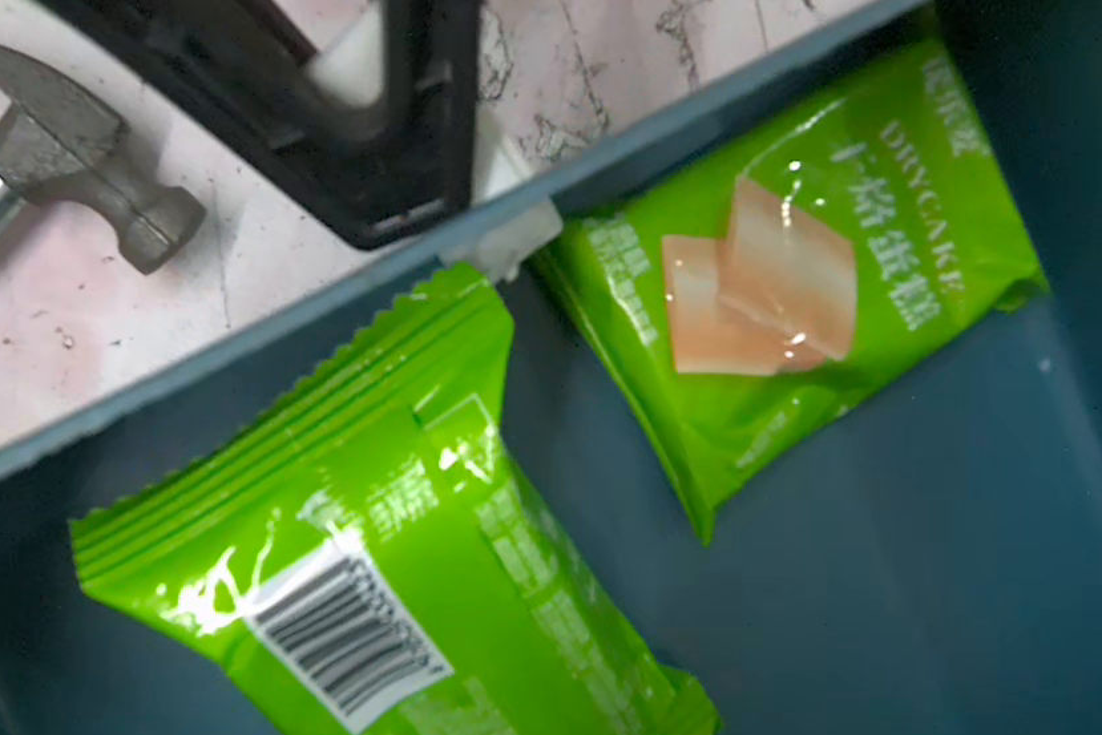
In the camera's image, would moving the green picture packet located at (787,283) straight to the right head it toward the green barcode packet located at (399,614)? No.
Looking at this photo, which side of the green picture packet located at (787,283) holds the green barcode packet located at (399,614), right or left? Left.
